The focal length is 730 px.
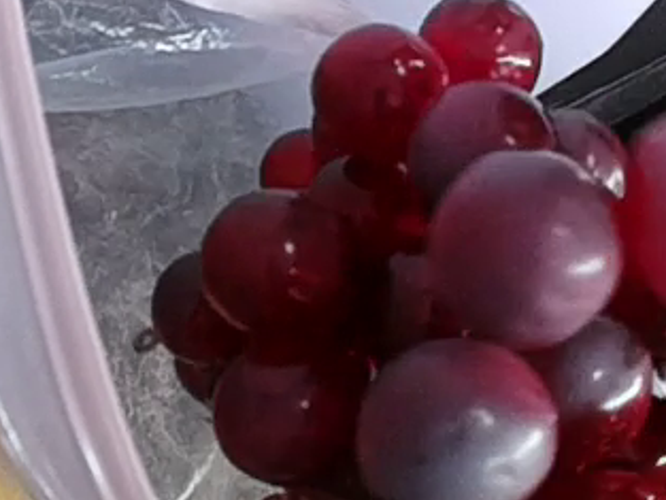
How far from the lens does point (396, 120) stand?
0.10m

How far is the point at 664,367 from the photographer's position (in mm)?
89

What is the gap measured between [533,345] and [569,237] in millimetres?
14

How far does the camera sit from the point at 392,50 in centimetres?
10.4

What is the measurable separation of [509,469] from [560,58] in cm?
71.4

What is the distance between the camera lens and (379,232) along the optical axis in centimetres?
10.5

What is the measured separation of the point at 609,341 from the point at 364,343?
3.5 cm

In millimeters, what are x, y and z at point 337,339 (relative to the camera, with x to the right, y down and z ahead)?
(1, 13, 102)

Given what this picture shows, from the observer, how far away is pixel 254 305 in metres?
0.10

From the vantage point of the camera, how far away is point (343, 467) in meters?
0.10

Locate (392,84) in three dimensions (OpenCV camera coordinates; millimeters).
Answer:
(9, -24, 103)

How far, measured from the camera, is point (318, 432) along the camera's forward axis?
0.10 m

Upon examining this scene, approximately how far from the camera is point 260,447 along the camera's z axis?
0.10 m

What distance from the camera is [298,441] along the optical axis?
0.10 metres

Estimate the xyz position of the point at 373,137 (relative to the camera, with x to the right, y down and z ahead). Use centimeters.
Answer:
(0.6, -1.7, 10.7)
